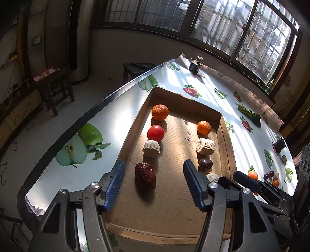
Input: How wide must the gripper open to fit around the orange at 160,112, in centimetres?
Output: Around 3.5cm.
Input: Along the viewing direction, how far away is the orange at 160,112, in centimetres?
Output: Around 24.0cm.
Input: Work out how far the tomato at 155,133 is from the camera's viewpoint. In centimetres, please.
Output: Around 20.4cm.
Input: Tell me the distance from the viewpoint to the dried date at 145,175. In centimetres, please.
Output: Around 15.7cm.
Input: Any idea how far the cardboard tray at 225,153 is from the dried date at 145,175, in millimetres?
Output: Around 186mm.
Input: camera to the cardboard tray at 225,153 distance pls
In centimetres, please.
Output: Around 22.7cm.
